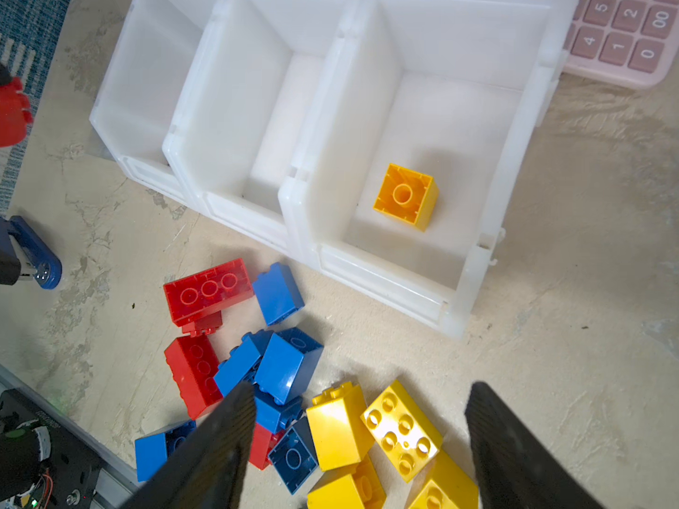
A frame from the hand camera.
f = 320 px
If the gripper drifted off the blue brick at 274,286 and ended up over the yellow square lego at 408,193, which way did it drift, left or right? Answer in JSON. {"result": "right"}
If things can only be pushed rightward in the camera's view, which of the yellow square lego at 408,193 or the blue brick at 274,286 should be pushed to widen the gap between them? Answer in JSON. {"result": "the yellow square lego"}
